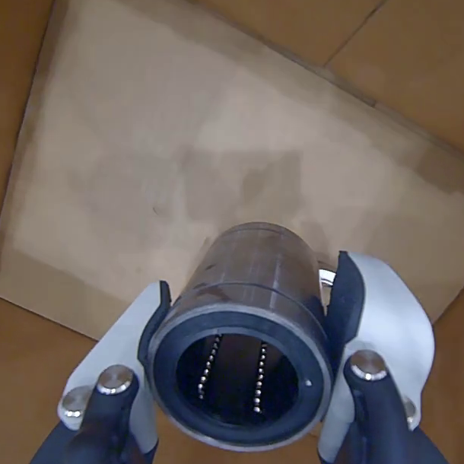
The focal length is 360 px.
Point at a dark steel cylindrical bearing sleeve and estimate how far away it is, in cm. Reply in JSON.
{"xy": [244, 270], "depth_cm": 11.0}
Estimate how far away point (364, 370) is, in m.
0.082
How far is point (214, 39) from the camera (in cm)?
18.4
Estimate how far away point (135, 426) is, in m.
0.087
